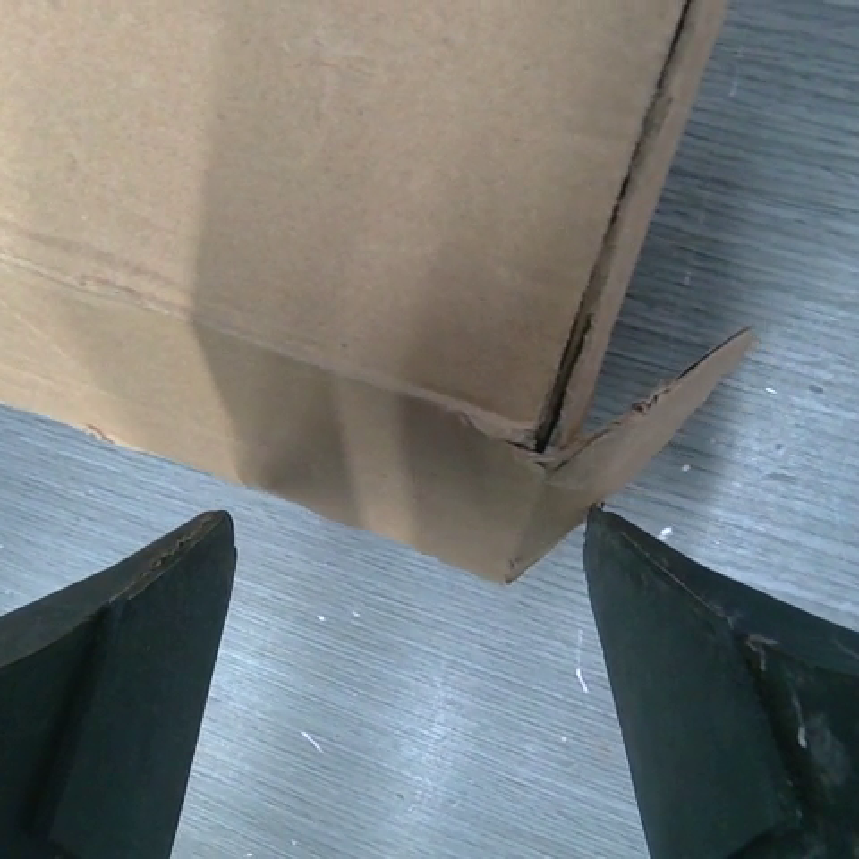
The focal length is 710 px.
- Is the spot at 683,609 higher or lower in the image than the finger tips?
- Lower.
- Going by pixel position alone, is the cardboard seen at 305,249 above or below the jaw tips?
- Above.
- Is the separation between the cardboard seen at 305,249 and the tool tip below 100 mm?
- Yes.
